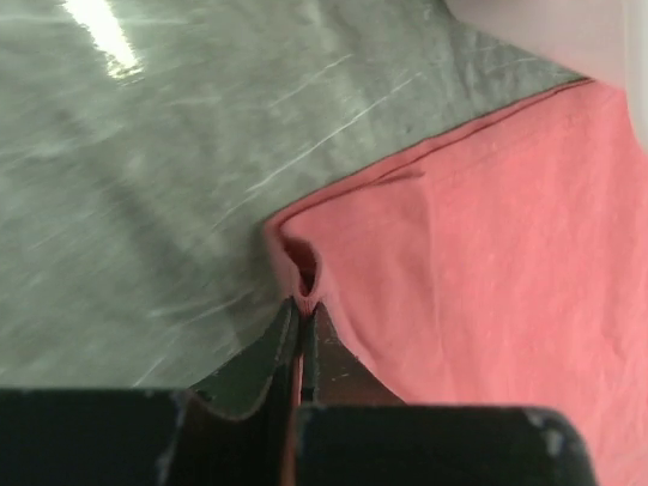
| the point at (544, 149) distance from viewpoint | 24.8 centimeters |
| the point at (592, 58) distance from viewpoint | 12.6 centimeters |
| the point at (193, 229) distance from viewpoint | 17.2 centimeters |
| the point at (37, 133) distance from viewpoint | 13.9 centimeters |
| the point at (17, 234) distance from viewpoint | 14.4 centimeters |
